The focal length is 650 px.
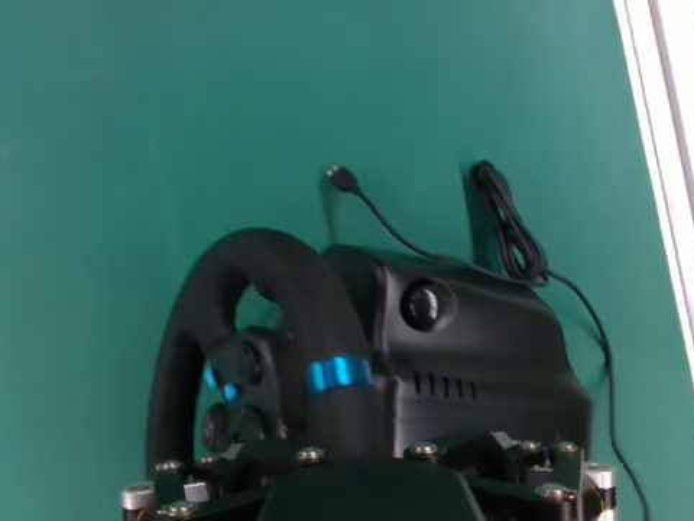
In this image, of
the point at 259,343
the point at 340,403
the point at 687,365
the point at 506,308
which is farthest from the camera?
the point at 687,365

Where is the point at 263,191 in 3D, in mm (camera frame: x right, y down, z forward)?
(-68, -56, 537)

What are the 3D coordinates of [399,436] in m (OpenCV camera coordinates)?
(0.030, 0.101, 0.374)

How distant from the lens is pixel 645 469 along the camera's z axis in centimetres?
52.0

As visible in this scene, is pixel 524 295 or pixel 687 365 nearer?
pixel 524 295

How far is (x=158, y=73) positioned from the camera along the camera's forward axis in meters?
0.544

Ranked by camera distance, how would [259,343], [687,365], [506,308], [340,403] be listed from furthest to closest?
[687,365] > [506,308] > [259,343] > [340,403]

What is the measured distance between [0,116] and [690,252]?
573 millimetres

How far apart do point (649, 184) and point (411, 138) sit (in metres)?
0.196

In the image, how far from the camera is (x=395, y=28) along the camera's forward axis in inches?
20.93

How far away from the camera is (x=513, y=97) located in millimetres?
525

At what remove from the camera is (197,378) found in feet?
1.507

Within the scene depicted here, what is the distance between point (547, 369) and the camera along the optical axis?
1.429ft

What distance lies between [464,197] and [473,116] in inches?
2.59

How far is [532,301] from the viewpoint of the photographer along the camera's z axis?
1.486ft

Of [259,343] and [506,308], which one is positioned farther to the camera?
[506,308]

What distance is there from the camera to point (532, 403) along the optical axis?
1.380 feet

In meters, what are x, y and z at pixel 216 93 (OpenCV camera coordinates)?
(-0.106, -0.136, 0.541)

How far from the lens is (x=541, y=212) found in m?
0.524

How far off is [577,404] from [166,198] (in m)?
0.354

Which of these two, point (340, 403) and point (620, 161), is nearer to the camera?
point (340, 403)

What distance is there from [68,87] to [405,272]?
0.333m
